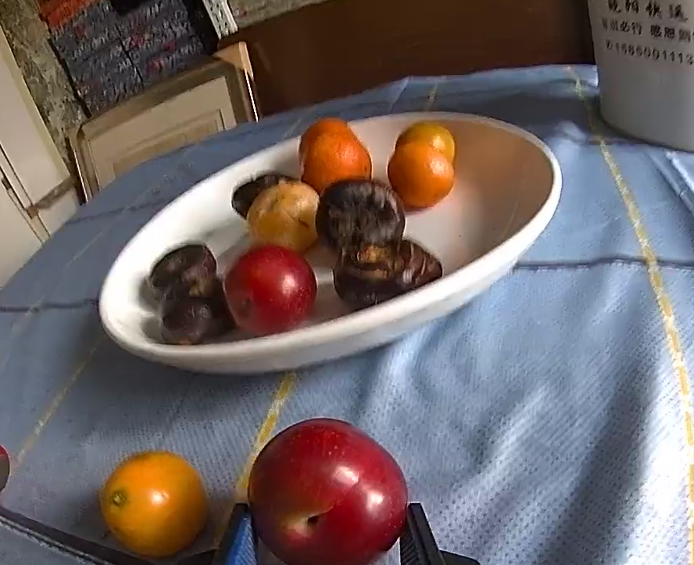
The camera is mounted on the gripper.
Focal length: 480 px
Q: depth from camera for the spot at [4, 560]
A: 15.5 centimetres.
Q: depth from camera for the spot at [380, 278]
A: 18.7 centimetres.
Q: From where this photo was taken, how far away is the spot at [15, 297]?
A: 42.5 centimetres.
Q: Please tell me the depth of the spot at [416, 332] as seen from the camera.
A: 19.9 centimetres.
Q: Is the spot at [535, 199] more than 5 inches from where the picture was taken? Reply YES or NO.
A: YES.
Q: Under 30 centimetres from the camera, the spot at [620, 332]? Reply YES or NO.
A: YES.
